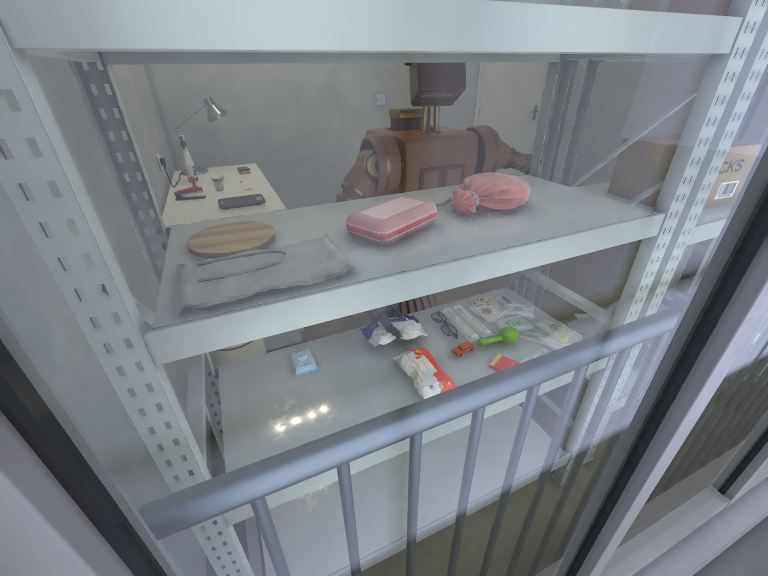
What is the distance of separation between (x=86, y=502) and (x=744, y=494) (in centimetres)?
179.7

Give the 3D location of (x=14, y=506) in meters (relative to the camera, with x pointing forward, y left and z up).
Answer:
(0.153, 0.157, -0.093)

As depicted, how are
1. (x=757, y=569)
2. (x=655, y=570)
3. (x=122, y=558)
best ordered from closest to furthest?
1. (x=122, y=558)
2. (x=655, y=570)
3. (x=757, y=569)

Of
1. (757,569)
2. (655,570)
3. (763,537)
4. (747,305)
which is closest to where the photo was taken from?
(747,305)

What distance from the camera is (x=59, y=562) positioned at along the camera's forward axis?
0.578 ft

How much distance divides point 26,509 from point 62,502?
0.94 inches

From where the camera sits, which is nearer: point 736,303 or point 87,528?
point 87,528

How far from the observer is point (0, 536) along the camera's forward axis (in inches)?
6.17

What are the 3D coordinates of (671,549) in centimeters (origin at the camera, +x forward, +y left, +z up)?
(107.1, -85.6, -77.8)

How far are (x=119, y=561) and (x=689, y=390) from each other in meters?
0.638

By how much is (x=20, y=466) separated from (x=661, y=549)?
4.768 feet

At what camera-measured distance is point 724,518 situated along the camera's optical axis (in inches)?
44.99

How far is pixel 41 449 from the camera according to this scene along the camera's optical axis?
0.167 meters

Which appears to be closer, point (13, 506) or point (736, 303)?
point (13, 506)

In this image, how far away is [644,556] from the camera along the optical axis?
1.014 m

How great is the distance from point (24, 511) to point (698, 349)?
644mm

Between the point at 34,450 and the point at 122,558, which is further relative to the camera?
the point at 122,558

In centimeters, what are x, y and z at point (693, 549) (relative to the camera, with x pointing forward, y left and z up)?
(107.0, -92.1, -77.8)

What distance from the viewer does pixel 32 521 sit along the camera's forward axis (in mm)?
160

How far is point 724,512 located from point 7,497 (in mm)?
1729

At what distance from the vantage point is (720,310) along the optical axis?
435mm

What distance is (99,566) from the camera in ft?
0.640

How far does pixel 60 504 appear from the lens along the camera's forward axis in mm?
176
